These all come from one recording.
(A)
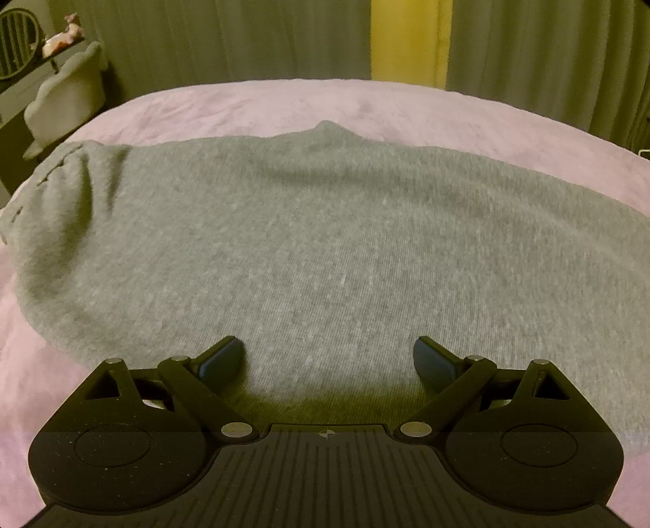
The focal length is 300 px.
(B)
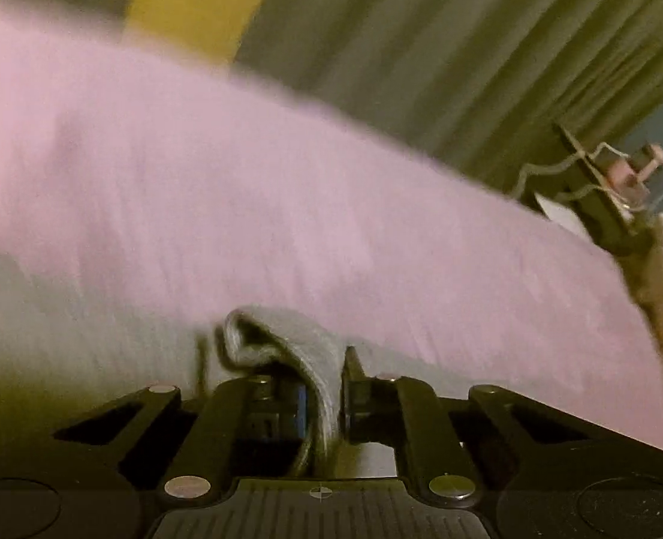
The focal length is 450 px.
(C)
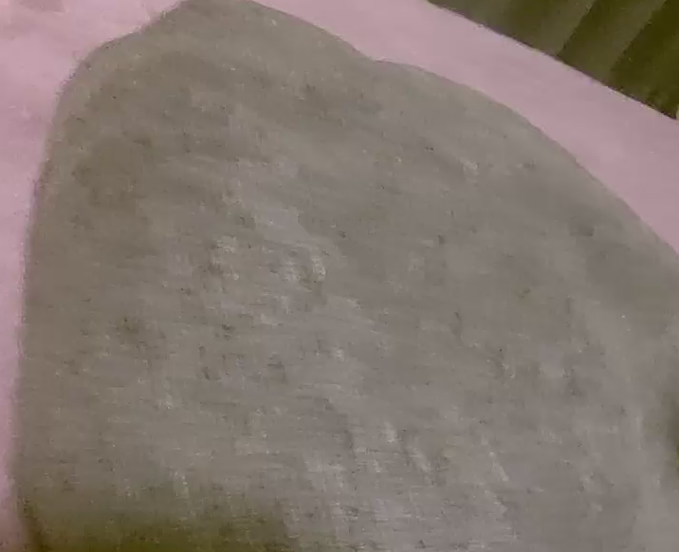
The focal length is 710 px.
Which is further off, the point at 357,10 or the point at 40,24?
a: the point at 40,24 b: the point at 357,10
b

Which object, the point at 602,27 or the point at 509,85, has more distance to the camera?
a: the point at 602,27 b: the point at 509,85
a

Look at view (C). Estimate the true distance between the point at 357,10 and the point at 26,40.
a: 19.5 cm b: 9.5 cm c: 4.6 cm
a

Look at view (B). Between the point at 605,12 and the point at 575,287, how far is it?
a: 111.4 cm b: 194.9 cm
a

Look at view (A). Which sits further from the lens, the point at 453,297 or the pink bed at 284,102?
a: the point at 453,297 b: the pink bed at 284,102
b

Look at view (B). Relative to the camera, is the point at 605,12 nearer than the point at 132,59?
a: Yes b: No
b

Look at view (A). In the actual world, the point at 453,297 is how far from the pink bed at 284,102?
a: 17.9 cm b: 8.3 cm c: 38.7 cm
c

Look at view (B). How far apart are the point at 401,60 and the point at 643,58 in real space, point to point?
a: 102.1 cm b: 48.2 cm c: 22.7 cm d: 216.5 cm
a

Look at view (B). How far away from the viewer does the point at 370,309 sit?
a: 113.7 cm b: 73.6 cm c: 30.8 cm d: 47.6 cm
c

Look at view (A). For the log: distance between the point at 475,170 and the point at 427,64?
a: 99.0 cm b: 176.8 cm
a

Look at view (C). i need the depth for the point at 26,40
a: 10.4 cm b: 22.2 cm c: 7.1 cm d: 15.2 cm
b

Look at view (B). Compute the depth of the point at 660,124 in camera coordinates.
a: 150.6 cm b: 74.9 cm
a

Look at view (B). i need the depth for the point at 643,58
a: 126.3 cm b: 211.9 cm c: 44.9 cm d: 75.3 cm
a

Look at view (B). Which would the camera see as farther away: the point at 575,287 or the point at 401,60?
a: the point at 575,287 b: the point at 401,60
b

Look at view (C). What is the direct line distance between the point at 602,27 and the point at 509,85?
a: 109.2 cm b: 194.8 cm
a

